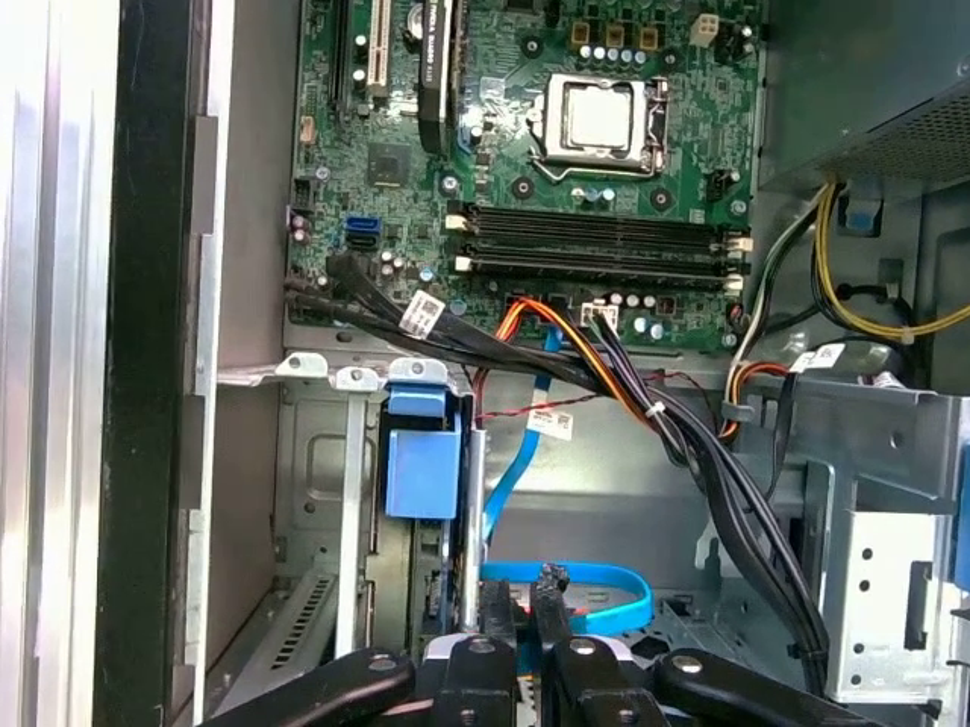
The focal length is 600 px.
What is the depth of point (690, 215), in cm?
32.3
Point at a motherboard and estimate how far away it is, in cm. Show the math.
Location: (496, 150)
Edges: (294, 155), (751, 176)
Apparent span = √((751 - 294)² + (176 - 155)²) = 457 px
Real span ≈ 24.3 cm
Depth = focal length · real span / apparent span = 600 · 24.3 / 457 = 31.9 cm
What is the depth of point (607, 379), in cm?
27.0
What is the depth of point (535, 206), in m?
0.32
